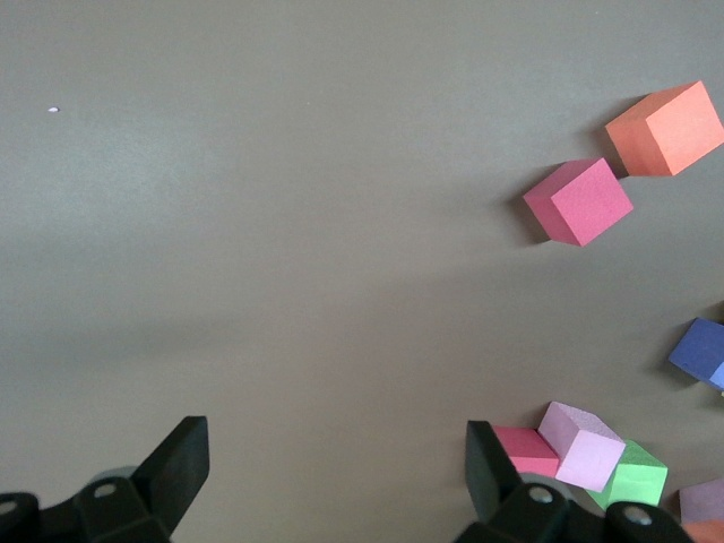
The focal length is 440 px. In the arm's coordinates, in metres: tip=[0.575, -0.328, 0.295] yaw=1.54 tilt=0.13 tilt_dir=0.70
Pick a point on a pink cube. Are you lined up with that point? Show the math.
Pink cube: at (582, 198)
Spot straight below the gripper: (330, 284)
Offset right in the image ≈ 0.235 m
Offset up in the image ≈ 0.083 m
Image right, in the arm's axes = (cos(yaw), sin(yaw)) = (cos(1.54), sin(1.54)) = (0.031, 1.000)
Image up, in the arm's axes = (-sin(yaw), cos(yaw)) = (-1.000, 0.031)
Move = offset right × image right + offset up × image up = 0.235 × (0.031, 1.000) + 0.083 × (-1.000, 0.031) = (-0.076, 0.238) m
Target = tip + move = (0.575, -0.328) + (-0.076, 0.238) = (0.499, -0.090) m
Distance to move = √((-0.076)² + 0.238²) = 0.250 m
Lined up (within 0.02 m)? 0.250 ≥ 0.02, so no
